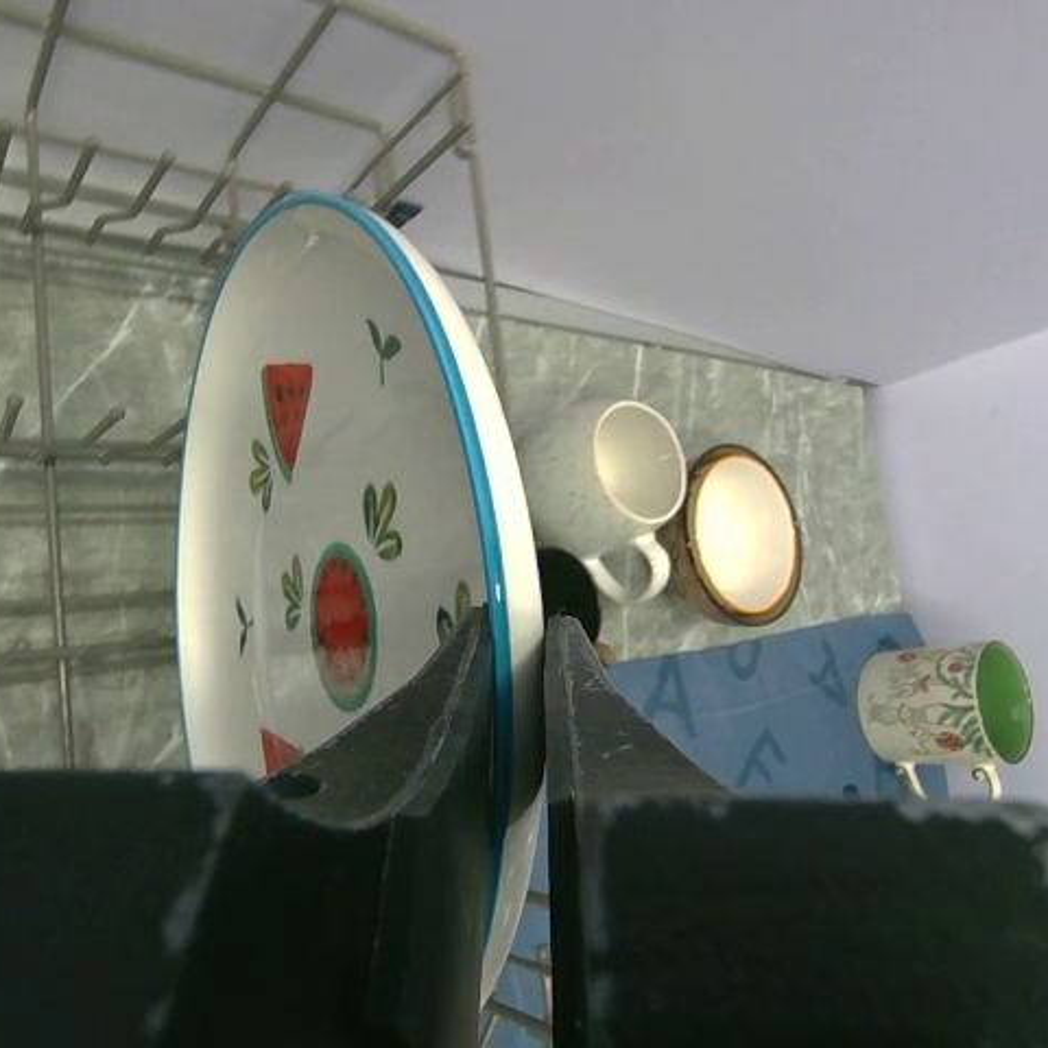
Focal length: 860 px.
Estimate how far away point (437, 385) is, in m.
0.186
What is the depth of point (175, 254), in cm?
44.1
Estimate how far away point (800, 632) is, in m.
0.725
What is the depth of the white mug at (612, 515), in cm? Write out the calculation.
Real size ≈ 13.1 cm
Endpoints: (590, 403), (630, 604)
Size in pixels = √((630 − 590)² + (604 − 403)²) = 205 px
Depth = focal length × real size ÷ size in pixels = 860 × 13.1 ÷ 205 = 55.0 cm
